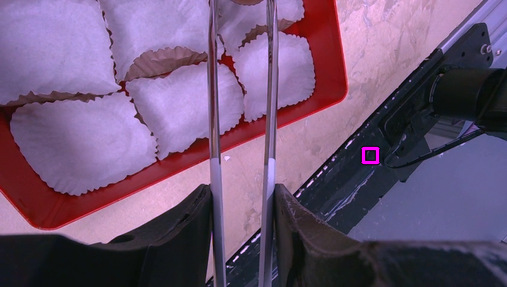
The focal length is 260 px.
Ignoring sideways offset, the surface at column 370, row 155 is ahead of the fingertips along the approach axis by 5.3 inches.
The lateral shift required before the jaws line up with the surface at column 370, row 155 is 6.2 inches to the right.
